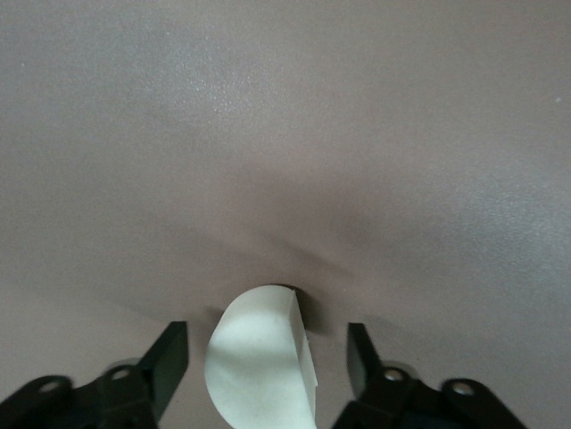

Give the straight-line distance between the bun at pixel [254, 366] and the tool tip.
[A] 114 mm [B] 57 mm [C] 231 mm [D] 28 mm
D
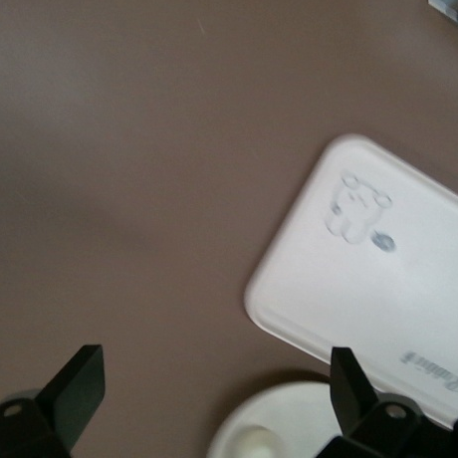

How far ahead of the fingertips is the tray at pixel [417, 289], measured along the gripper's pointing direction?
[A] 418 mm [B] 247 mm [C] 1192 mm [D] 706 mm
B
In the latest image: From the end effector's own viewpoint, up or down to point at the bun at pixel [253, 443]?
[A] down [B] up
A
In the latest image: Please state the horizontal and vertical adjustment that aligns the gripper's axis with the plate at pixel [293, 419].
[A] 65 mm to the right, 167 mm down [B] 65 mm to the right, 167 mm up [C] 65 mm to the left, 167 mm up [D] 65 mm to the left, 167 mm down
A
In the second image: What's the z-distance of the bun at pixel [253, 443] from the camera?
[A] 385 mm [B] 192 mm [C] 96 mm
A
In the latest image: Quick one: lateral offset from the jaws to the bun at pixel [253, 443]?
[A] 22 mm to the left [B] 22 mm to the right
B
